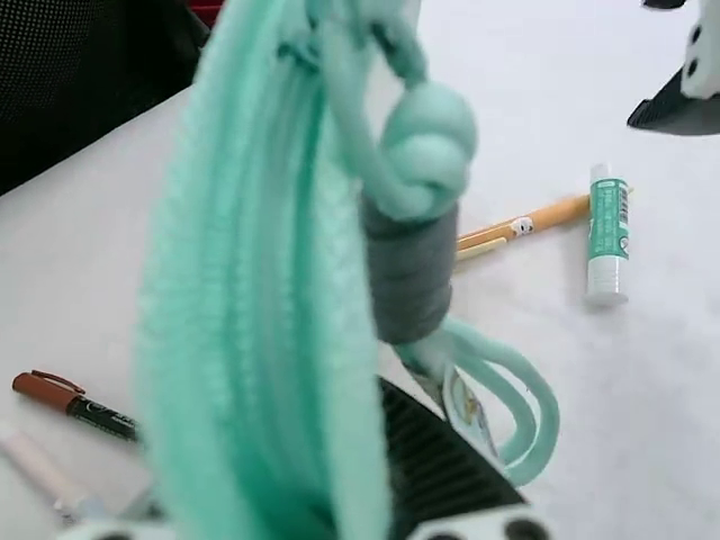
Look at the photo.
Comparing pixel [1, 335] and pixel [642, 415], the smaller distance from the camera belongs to pixel [642, 415].
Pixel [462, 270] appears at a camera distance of 30.5 cm.
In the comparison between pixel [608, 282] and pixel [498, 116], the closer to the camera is pixel [608, 282].
